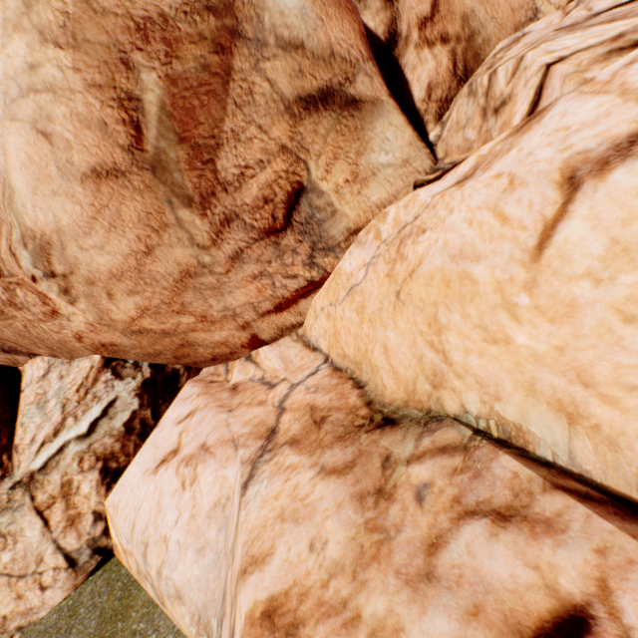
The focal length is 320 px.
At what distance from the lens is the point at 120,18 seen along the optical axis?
15.4ft

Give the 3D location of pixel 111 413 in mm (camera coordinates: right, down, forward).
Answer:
(-4490, 2035, 6891)

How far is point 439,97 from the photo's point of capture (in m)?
7.75

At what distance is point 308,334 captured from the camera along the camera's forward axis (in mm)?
6973

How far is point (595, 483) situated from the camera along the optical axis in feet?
7.79

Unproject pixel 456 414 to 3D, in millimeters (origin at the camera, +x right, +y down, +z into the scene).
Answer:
(1469, 1021, 3420)

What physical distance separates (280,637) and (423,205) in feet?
16.1

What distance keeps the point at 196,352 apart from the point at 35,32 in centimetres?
567

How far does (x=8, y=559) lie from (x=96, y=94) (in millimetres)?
8496

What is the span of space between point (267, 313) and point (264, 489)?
3.70 m

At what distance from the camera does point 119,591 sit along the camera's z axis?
19.9 feet

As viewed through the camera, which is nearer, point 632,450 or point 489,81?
point 632,450

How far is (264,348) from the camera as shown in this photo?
294 inches

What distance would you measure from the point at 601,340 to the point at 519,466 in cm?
118

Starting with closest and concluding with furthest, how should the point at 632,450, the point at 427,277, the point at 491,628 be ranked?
the point at 491,628 → the point at 632,450 → the point at 427,277

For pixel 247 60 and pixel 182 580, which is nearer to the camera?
pixel 182 580

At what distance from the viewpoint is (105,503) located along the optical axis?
257 inches

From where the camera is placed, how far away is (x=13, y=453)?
646cm

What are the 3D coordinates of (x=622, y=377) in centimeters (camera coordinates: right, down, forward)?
(225, 43, 237)

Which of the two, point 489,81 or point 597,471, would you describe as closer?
point 597,471

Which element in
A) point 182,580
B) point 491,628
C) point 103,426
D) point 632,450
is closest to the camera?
point 491,628

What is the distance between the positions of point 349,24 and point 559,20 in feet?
13.3

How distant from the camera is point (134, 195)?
197 inches
